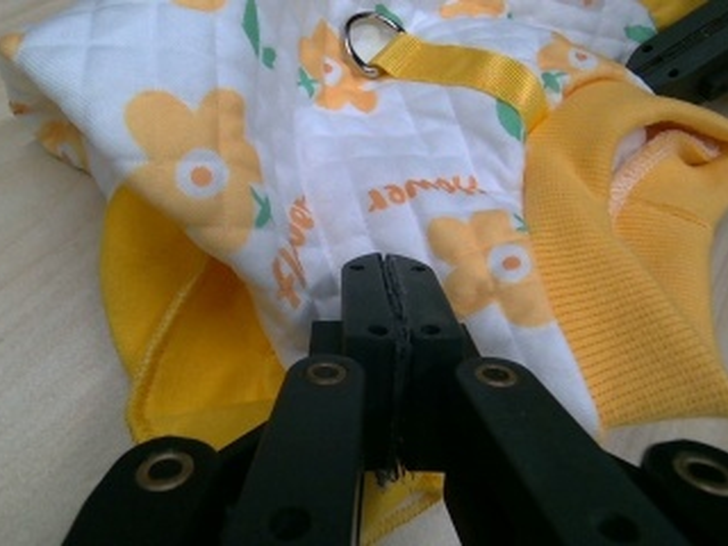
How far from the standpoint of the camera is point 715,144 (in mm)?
138

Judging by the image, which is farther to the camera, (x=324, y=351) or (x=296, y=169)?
(x=296, y=169)

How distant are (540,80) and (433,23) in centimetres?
5.2

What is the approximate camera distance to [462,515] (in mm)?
71

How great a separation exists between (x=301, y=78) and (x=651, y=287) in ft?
0.310

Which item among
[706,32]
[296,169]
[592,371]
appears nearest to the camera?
[592,371]

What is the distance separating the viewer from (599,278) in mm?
97

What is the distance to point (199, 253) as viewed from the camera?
0.319ft

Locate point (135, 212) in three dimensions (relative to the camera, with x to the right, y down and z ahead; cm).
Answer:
(-4.4, -1.2, 9.3)

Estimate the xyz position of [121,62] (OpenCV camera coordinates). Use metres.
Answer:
(-0.043, -0.037, 0.085)

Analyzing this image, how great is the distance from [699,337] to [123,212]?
0.355 feet

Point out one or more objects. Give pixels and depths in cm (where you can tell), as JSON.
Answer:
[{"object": "quilted garment", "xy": [349, 171], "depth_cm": 11.4}, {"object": "metal D-ring", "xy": [367, 37]}]

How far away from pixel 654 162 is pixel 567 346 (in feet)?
0.223

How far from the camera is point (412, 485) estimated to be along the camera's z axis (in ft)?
0.273

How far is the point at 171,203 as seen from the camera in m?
0.080

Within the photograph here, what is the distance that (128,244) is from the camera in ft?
0.305

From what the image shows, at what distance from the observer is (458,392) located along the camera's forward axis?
0.224ft

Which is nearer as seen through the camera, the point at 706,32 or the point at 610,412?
the point at 610,412
